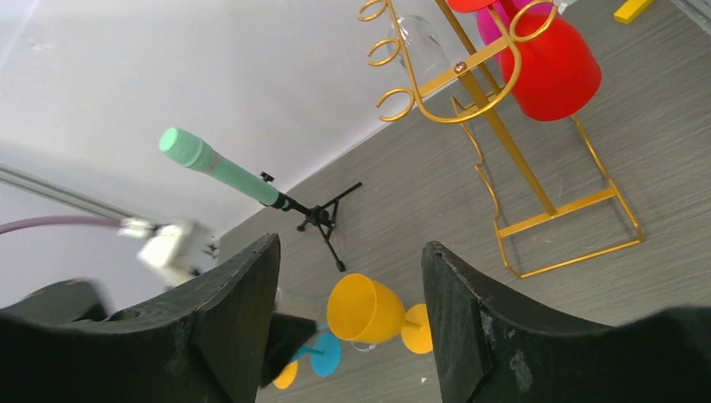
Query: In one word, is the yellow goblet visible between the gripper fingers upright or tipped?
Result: Tipped
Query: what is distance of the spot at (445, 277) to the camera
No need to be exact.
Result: approx. 11 centimeters
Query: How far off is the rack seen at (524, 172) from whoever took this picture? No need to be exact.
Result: approx. 41 centimeters
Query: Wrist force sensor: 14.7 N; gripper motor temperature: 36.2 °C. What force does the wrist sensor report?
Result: The wrist sensor reports a force of 14.7 N.
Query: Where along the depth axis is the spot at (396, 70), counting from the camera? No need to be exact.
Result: approx. 77 centimeters
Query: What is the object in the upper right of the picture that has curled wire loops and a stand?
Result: It is a gold-coloured rack for holding stemmed glasses.
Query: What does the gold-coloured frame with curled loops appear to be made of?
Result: Painted or plated metal
